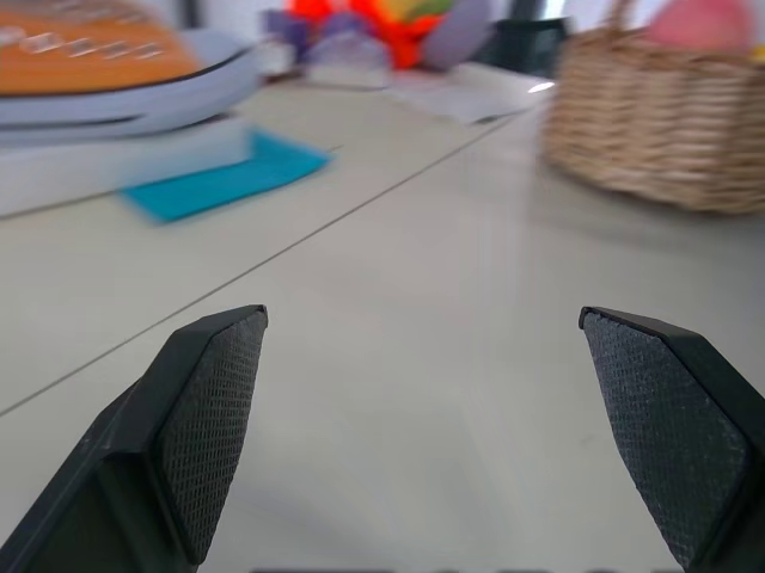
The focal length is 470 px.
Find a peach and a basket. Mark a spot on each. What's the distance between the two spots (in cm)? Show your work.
Peach: pixel (705, 22), depth ≈ 29.9 cm
Basket: pixel (634, 133), depth ≈ 32.8 cm
Offset across the image ≈ 6.9 cm
Depth offset = 32.8 − 29.9 = 2.9 cm
Straight-line distance = √(offset across the image² + depth offset²) = √(6.9² + 2.9²) = 7.5 cm
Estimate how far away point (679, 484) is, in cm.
7.0
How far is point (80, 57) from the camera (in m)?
0.277
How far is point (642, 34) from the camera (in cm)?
32.6
